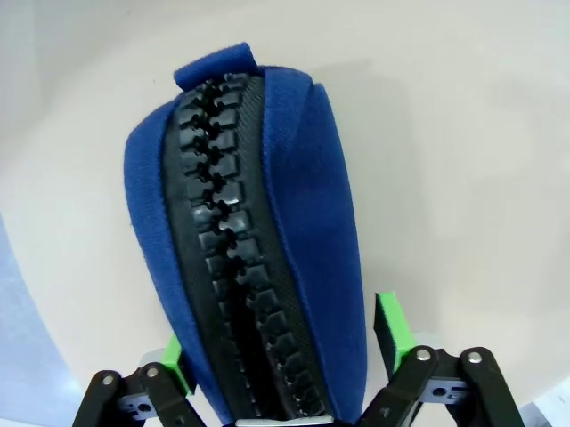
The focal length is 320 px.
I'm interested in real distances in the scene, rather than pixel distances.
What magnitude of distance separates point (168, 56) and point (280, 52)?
67 millimetres

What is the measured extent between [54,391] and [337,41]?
14.91 inches

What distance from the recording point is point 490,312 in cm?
19.7

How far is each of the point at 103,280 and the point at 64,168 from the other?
0.082 meters

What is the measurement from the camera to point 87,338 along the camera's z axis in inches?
8.24

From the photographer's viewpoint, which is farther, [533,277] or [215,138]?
[533,277]

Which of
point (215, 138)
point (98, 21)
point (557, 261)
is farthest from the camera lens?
point (557, 261)

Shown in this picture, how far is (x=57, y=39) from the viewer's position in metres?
0.163

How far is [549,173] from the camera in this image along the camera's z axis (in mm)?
175

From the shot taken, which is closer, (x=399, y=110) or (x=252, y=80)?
(x=252, y=80)

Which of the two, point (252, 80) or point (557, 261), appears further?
point (557, 261)

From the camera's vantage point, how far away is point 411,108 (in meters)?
0.171

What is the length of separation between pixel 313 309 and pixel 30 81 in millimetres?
245

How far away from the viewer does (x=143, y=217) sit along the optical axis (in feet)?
0.310

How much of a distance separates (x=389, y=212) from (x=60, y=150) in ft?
0.719

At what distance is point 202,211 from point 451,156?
0.155 meters

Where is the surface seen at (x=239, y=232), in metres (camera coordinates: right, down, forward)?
(-0.013, 0.004, 0.091)

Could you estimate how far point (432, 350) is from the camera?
3.72 inches

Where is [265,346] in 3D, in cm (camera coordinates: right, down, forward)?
(-0.6, 4.1, 9.7)

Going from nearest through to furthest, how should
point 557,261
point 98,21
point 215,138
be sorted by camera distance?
point 215,138 < point 98,21 < point 557,261

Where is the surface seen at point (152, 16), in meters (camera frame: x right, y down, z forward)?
(-0.082, -0.125, 0.161)

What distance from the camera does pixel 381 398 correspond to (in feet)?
0.250

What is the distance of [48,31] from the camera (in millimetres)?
161
